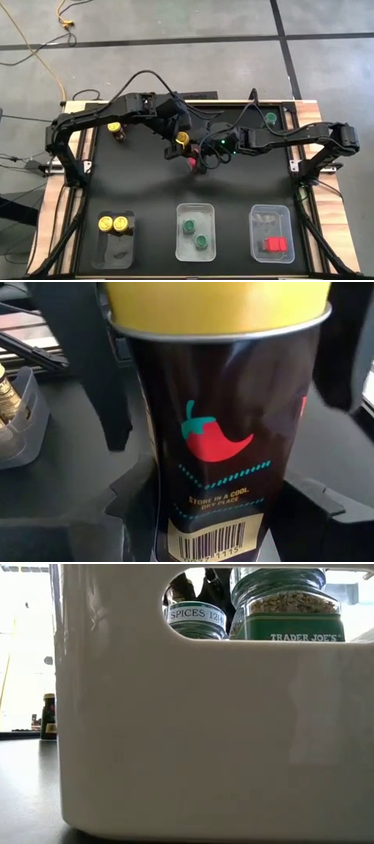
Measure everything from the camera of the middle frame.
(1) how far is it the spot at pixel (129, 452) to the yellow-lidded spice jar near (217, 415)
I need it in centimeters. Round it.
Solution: About 34 cm apart.
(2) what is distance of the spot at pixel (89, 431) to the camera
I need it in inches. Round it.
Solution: 16 in.
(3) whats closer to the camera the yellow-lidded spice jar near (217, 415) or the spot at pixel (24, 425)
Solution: The yellow-lidded spice jar near (217, 415) is closest.
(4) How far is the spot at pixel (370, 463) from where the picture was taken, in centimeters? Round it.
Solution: 36 cm from the camera.
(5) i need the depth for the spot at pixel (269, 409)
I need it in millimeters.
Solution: Its depth is about 62 mm.
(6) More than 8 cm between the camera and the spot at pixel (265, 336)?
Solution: no
